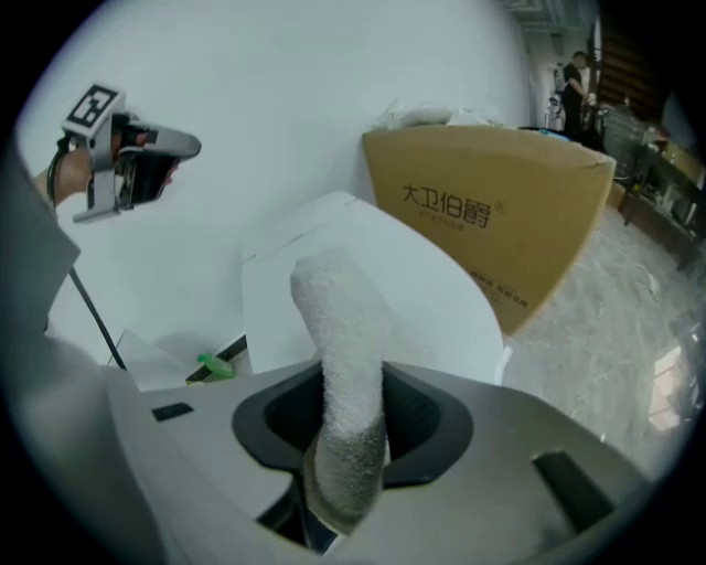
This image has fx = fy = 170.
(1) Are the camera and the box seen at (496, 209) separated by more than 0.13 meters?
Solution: yep
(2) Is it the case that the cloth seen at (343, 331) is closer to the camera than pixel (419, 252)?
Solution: yep
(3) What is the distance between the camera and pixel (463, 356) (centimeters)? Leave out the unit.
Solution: 16
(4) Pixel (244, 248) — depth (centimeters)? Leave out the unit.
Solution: 49
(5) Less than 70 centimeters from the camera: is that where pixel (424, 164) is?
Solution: yep
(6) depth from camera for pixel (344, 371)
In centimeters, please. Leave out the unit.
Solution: 7
